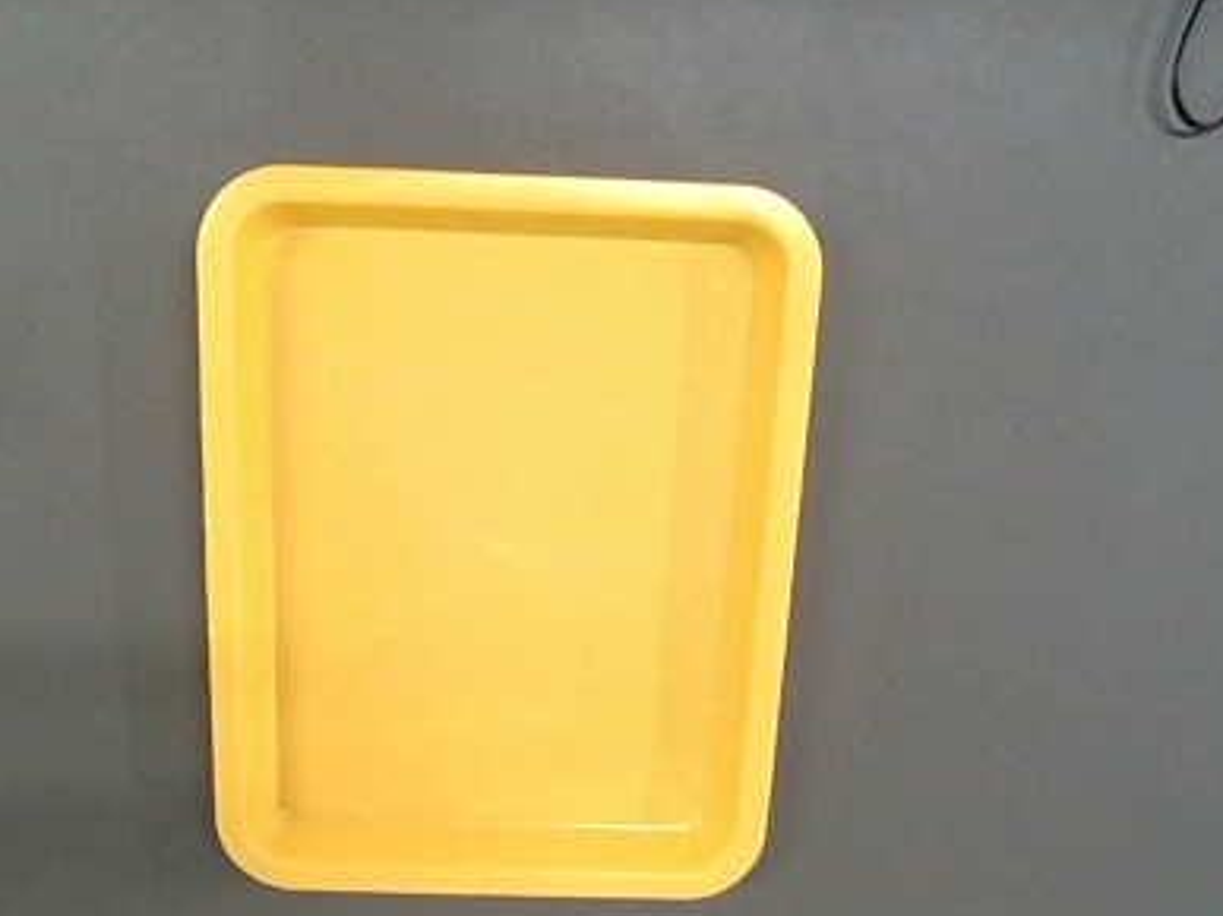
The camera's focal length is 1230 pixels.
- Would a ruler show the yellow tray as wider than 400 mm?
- no
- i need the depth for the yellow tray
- Roughly 559 mm.
